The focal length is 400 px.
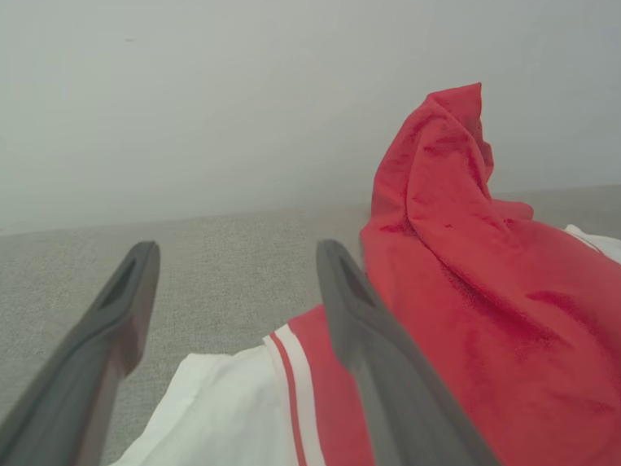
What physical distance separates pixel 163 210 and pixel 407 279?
412 millimetres

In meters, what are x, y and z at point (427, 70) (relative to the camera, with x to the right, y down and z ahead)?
(0.162, -0.227, 0.575)

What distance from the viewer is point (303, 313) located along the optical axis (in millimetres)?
275

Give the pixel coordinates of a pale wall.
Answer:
[141, 66]

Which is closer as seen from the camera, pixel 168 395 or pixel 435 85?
pixel 168 395

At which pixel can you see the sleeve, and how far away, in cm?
[212,448], 19.2 cm

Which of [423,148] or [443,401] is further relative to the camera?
[423,148]

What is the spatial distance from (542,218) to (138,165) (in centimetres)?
49.1

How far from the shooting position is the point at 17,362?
22.5 centimetres

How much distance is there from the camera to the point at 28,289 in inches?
11.29

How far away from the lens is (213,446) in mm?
192

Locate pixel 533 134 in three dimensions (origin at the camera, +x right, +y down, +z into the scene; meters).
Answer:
(0.349, -0.157, 0.670)

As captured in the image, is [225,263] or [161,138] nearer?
[225,263]

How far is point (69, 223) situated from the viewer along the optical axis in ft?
1.83

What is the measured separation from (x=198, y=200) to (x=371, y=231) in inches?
12.76

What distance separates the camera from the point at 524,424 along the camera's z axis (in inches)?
7.85

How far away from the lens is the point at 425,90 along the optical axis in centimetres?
58.9

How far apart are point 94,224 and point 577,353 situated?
584 mm

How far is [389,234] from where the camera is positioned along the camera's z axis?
1.144 ft
